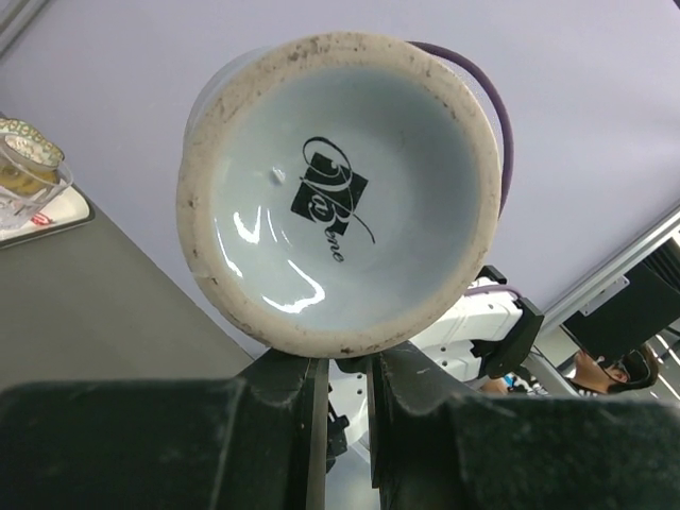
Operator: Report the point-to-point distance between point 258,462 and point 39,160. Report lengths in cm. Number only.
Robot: 69.5
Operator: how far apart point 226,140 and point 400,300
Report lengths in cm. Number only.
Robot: 4.9
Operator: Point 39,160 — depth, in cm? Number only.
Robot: 57.9
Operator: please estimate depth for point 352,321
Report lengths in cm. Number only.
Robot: 9.2
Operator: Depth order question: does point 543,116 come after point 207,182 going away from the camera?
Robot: yes
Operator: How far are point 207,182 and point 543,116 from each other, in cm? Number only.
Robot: 77.2
